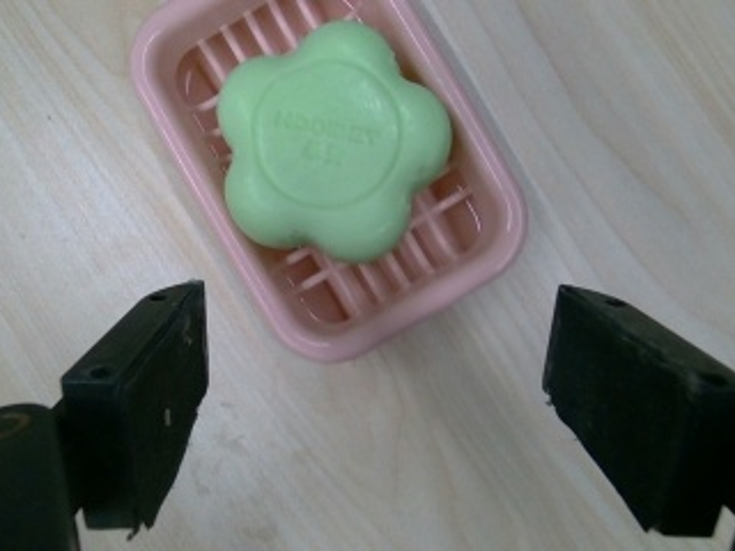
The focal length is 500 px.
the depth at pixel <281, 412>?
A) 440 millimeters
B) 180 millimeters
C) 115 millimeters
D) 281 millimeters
B
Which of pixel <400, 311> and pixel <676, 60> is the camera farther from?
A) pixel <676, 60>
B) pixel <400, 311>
A
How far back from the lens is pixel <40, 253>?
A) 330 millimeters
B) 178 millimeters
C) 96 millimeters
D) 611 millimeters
B
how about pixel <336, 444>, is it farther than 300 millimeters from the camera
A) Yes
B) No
B
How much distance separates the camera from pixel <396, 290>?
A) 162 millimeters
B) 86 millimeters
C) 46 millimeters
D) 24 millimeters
A
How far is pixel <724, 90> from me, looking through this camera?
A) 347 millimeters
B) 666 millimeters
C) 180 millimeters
C
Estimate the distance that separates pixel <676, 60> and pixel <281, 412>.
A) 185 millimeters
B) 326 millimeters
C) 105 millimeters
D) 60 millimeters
A
